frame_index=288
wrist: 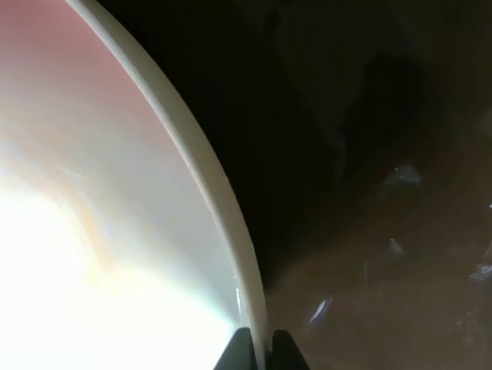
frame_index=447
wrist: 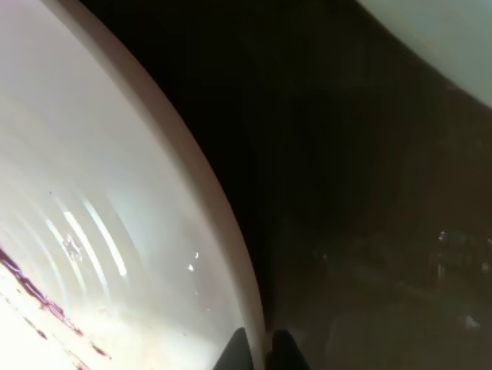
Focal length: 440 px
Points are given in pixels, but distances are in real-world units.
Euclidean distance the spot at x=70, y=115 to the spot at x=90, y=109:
6 mm
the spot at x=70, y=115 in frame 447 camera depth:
94 mm
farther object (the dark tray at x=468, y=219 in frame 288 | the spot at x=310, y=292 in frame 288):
the spot at x=310, y=292 in frame 288
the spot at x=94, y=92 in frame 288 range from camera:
105 mm
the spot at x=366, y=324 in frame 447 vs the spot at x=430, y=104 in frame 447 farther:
the spot at x=366, y=324 in frame 447
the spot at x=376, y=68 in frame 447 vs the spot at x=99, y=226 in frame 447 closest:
the spot at x=376, y=68 in frame 447
